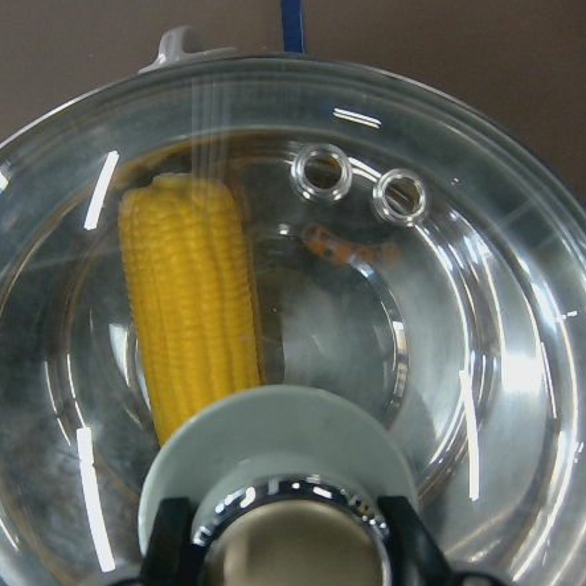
The gap between the jaw tips and the yellow corn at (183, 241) is about 11.1 centimeters.
